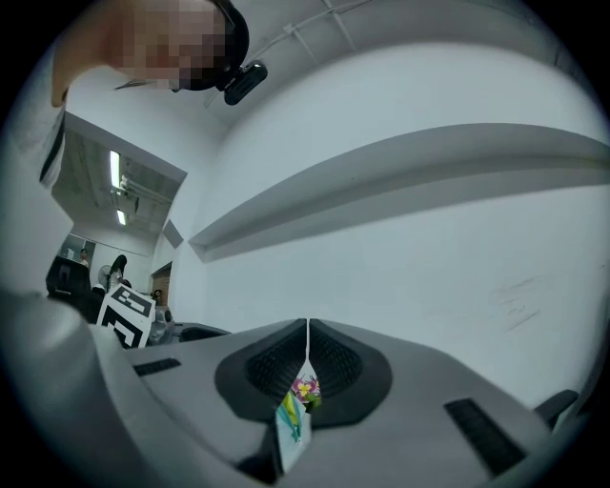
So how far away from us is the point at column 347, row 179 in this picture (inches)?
18.1 inches
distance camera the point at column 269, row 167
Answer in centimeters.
54.3 centimeters
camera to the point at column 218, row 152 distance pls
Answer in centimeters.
133.1 centimeters
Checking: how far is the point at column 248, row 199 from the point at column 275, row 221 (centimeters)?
16.7 centimeters
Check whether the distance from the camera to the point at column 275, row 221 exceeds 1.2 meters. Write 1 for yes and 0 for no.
0
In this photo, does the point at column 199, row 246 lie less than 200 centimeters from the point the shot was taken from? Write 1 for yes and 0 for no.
1
